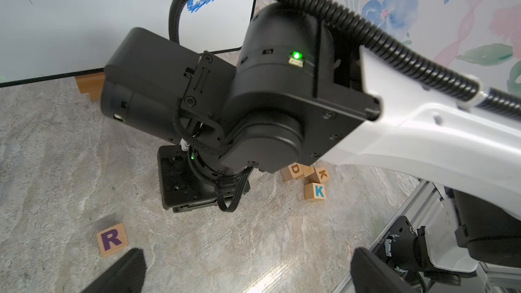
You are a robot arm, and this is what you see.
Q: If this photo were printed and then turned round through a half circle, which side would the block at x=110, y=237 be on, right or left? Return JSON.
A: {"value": "right"}
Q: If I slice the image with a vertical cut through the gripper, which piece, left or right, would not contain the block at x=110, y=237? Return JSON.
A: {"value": "right"}
